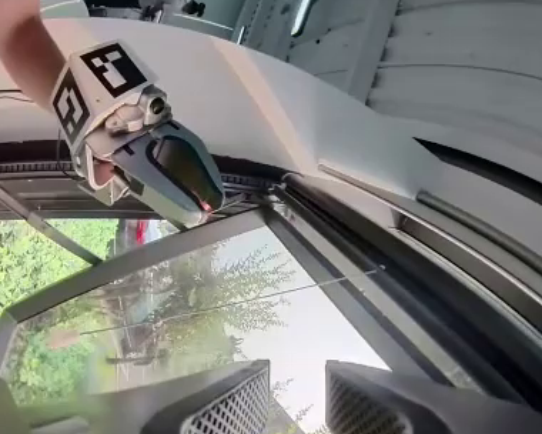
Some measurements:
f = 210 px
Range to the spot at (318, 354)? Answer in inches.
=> 9.6
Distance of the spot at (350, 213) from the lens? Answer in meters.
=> 0.356
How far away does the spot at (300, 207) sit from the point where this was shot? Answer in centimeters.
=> 44.3
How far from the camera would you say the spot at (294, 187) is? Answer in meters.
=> 0.504
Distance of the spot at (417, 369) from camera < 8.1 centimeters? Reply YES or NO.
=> NO
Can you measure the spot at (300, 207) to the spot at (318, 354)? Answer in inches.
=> 11.1
